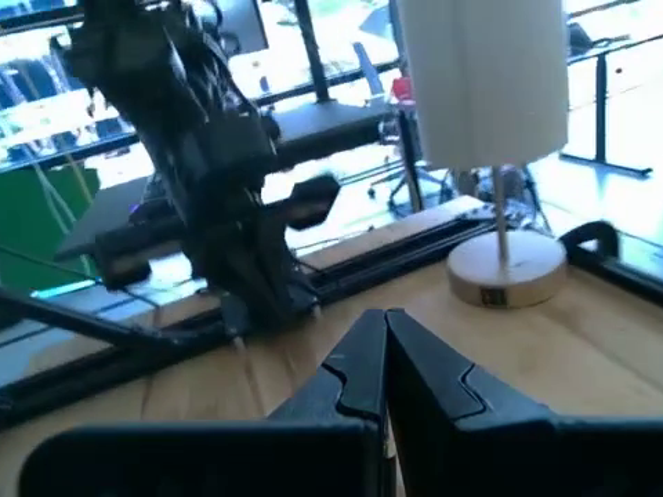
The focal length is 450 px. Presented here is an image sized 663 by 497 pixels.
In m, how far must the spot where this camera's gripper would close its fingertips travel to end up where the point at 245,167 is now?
0.214

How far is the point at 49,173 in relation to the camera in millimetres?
2915

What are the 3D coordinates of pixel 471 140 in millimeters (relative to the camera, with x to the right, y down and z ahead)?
(138, -106, 434)

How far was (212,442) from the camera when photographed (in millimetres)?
35

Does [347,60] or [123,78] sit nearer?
[123,78]

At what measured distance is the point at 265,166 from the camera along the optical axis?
30.4 cm

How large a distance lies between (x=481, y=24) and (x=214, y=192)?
0.909 feet

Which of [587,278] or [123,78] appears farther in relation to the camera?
[587,278]

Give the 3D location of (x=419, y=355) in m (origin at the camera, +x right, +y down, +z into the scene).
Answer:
(0.016, 0.019, 0.079)

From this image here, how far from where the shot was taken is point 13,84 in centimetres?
284.1

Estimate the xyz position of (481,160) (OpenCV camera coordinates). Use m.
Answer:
(0.148, -0.087, 0.437)

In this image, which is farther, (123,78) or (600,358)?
(600,358)

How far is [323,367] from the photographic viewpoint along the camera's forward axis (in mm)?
74

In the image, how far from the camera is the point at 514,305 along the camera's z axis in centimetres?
49.6

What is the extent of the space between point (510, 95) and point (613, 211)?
244.1 centimetres

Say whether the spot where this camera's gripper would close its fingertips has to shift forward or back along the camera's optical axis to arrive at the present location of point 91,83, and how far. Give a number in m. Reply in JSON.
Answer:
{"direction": "forward", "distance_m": 0.165}

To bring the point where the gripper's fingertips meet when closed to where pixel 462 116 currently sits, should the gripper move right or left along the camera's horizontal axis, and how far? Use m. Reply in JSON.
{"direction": "right", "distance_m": 0.113}

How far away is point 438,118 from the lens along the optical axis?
45.0cm

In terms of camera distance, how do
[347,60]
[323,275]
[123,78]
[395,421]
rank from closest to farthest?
[395,421] < [123,78] < [323,275] < [347,60]

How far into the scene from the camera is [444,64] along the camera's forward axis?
419mm

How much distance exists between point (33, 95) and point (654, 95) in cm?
493.0

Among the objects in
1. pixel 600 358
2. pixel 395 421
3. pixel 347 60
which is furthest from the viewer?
pixel 347 60

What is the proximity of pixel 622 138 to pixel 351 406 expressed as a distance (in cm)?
401.5

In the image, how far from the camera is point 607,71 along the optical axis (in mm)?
2774

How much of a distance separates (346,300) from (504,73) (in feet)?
1.099

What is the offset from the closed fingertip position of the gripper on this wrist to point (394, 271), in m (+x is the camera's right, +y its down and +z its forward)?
(0.074, 0.013, 0.519)
